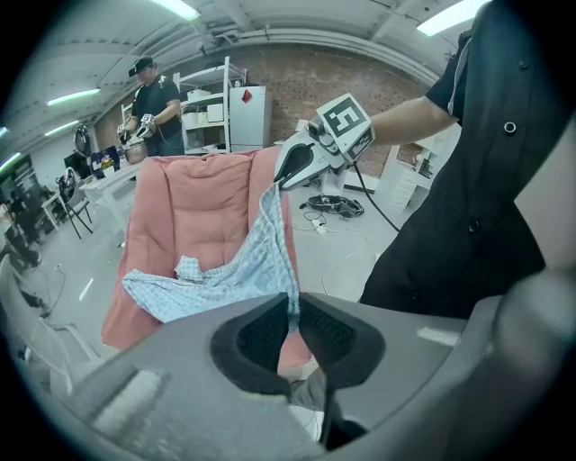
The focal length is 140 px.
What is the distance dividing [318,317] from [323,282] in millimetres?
1011

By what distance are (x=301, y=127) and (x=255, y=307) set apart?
7.295ft

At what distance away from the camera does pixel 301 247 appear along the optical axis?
1.259 meters

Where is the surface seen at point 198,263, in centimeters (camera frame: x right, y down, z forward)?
(-38.8, 15.7, 50.5)

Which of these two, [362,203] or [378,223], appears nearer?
[378,223]

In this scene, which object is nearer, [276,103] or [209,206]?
[209,206]

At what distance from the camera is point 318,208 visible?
1.823 m

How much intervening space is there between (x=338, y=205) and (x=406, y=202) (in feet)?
4.902

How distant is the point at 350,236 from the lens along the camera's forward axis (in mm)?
1439

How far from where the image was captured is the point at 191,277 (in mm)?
462

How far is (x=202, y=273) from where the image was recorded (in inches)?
19.79

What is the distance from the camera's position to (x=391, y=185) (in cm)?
201.4

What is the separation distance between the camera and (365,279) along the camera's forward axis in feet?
3.338

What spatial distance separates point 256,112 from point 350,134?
203.6cm

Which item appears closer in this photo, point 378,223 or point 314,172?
point 314,172

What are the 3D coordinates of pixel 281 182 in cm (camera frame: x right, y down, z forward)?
(-1.5, -8.5, 24.9)

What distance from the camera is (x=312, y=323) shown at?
0.087m
